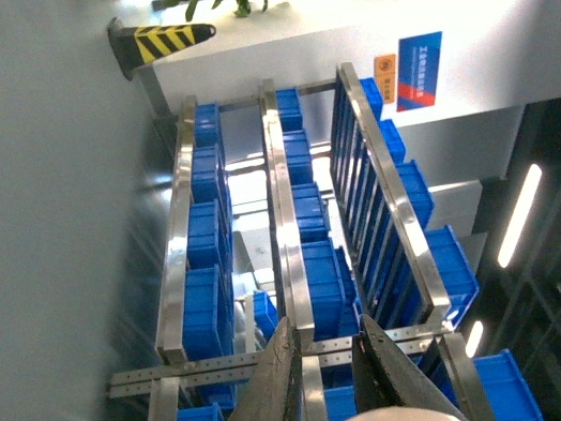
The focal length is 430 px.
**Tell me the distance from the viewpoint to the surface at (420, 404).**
0.069 metres

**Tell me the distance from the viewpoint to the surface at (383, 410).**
0.076 metres

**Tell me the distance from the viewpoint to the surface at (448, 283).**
1.831 metres

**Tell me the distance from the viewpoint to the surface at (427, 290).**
1.766 metres

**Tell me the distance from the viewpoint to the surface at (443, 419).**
0.064 metres

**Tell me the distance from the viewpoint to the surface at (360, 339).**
0.089 metres

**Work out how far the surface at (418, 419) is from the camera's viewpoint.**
0.064 metres

